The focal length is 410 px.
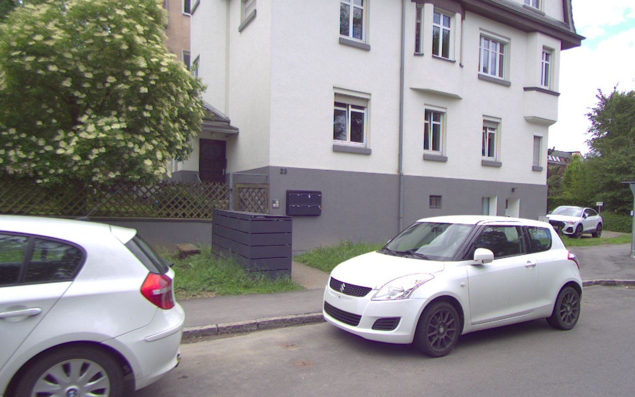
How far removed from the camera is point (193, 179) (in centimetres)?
1517

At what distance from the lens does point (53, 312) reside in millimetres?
3233

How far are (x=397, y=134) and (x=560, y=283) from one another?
31.6 ft

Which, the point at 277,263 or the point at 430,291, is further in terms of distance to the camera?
the point at 277,263

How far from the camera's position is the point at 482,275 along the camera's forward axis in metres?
4.62

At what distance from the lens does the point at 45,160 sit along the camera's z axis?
9.12 m

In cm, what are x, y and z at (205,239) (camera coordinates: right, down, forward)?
(-302, 108, 1113)

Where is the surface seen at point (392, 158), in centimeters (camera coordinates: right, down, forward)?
(266, -136, 1455)

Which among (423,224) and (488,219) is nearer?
(423,224)

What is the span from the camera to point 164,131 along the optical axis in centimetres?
1085

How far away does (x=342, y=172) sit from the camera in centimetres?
1349

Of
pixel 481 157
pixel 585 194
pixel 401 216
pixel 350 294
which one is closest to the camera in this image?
pixel 350 294

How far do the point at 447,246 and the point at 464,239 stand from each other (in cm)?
128

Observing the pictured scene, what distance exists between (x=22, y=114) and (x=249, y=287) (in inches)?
257

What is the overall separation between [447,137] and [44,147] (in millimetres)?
13107

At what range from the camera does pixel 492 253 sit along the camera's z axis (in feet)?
18.0

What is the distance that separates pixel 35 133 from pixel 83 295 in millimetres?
8366

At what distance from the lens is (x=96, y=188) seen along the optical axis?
28.4ft

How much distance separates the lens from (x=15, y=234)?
9102 mm

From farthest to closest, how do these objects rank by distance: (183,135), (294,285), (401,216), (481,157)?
(481,157) > (401,216) > (183,135) > (294,285)

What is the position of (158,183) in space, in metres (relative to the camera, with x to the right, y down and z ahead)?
(-3.54, -0.32, 9.22)

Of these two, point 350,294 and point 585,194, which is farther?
point 585,194

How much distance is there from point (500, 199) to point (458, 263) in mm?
14184
